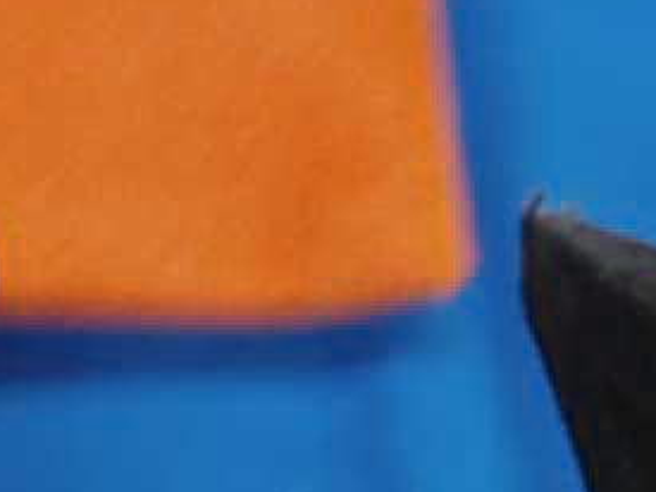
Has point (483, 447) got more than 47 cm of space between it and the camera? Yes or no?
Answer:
No.
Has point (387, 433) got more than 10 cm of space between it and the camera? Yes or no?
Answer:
Yes.
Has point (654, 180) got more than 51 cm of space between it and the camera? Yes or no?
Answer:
No.
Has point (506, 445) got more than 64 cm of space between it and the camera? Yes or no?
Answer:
No.
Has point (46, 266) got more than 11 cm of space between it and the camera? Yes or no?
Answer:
Yes.
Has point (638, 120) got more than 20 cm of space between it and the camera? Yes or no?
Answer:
Yes.
